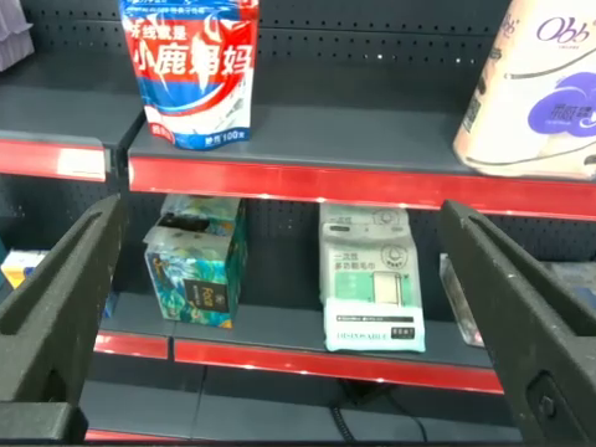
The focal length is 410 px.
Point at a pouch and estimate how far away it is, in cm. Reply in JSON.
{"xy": [189, 68], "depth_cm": 46.1}
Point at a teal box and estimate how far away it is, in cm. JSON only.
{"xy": [195, 260], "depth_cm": 69.0}
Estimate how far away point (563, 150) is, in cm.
41.6
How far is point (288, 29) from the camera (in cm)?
67.4
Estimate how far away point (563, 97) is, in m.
0.38
